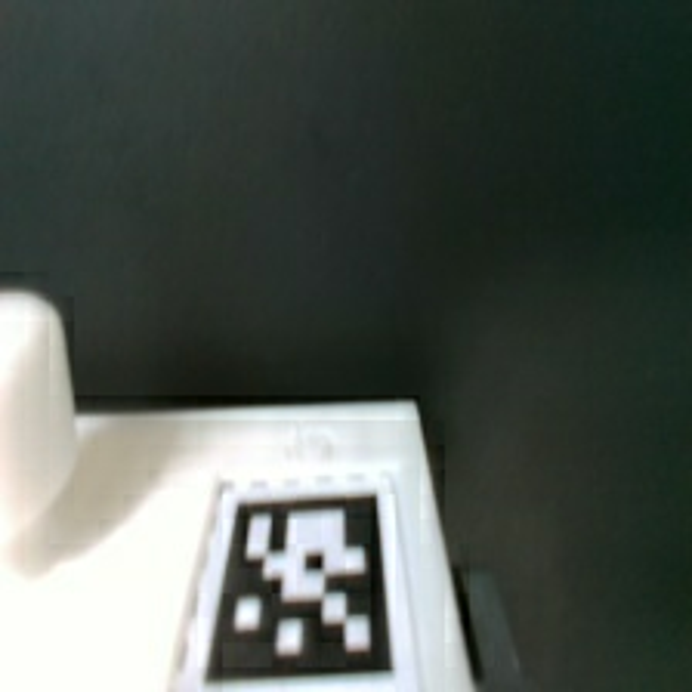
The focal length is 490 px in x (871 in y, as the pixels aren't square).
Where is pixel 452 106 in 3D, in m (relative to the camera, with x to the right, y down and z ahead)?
(0.021, -0.027, 0.099)

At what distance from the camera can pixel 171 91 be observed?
0.097 meters

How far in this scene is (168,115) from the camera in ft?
0.320

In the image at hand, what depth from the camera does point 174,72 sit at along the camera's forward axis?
0.315ft

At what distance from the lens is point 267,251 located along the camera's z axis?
0.103 m

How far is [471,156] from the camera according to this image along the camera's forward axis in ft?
0.332

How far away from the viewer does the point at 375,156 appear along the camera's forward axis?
0.329 feet

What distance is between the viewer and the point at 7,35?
0.093m

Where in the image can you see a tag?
(304, 582)

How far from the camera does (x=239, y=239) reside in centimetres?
10.3

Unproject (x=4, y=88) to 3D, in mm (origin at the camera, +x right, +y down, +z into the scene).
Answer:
(-68, -28, 95)
